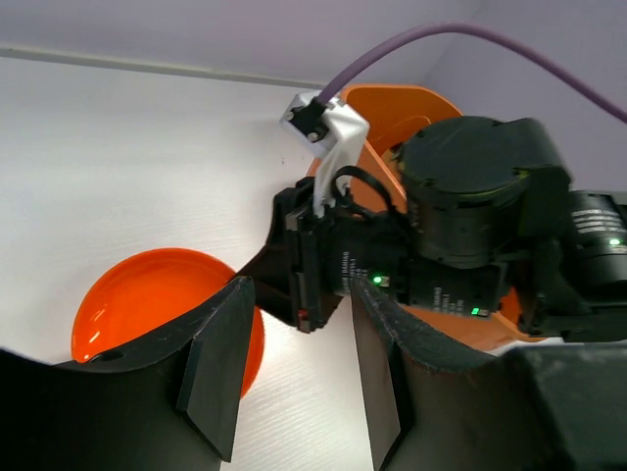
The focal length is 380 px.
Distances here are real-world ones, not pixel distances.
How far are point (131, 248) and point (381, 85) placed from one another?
395 millimetres

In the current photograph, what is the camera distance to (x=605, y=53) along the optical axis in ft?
2.206

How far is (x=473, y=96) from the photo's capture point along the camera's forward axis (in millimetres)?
870

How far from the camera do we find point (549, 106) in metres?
0.753

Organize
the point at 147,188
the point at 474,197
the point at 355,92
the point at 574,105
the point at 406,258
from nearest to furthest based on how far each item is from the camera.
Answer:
1. the point at 474,197
2. the point at 406,258
3. the point at 147,188
4. the point at 355,92
5. the point at 574,105

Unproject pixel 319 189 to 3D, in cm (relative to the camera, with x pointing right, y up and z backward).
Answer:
(0.2, 3.0, -22.8)

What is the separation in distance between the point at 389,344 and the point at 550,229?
14.3 cm

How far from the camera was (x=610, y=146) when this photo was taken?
27.01 inches

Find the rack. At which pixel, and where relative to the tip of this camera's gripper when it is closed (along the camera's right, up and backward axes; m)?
(392, 109), offset (0.125, 0.223, -0.451)

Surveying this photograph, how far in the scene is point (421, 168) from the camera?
170mm

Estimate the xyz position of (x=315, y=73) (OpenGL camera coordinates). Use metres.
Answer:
(-0.001, 0.348, -0.793)

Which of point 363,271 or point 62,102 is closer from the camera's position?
point 363,271

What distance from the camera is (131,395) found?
5.3 centimetres

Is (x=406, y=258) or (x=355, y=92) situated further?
(x=355, y=92)

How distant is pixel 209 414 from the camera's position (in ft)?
0.292

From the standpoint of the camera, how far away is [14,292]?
0.343m

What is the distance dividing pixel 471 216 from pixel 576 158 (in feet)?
2.389

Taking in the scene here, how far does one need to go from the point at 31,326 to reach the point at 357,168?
12.47 inches

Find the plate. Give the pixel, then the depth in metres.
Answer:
[148,305], 0.362 metres
